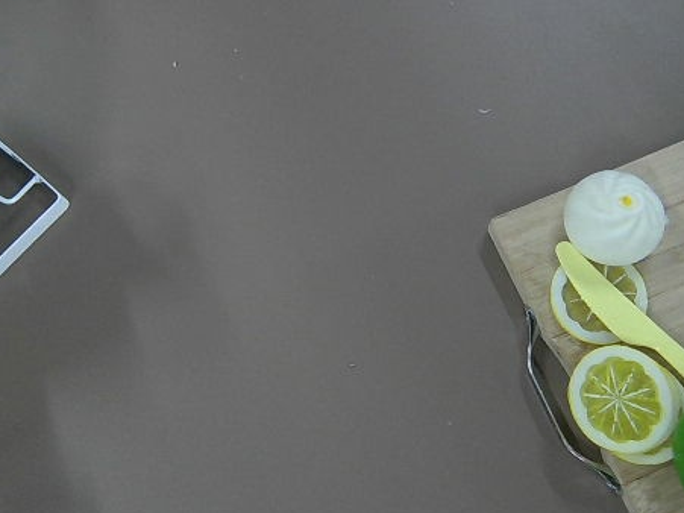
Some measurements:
Which of the surface at (x=147, y=164) and the surface at (x=643, y=454) is the camera farther from?
=> The surface at (x=147, y=164)
Give an estimate of the distance between the surface at (x=643, y=454) and the surface at (x=52, y=49). Use centimeters.
=> 48.7 cm
Nearer to camera: the surface at (x=581, y=252), or the surface at (x=52, y=49)?
=> The surface at (x=581, y=252)
